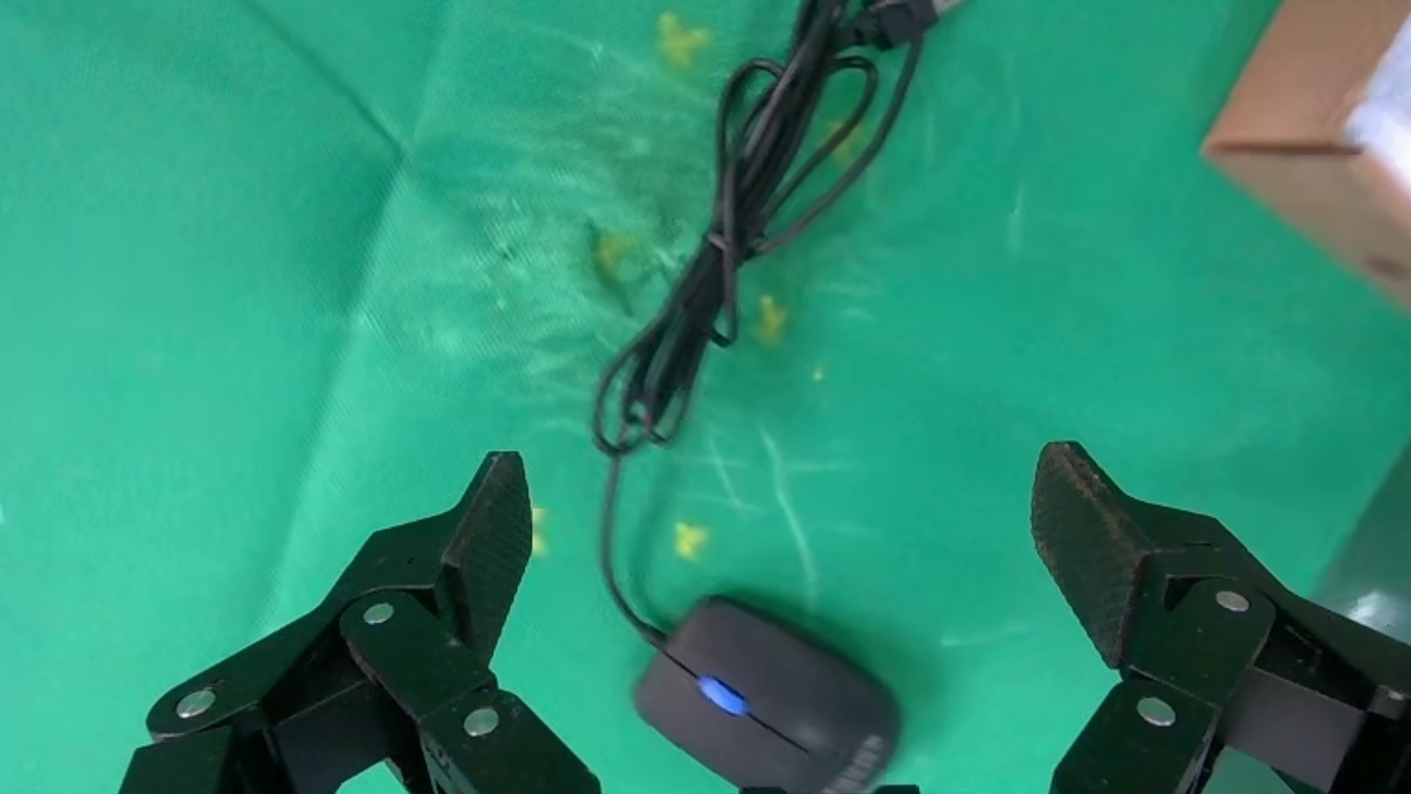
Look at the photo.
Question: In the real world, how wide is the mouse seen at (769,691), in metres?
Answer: 0.064 m

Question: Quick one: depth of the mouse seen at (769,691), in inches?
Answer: 11.5 in

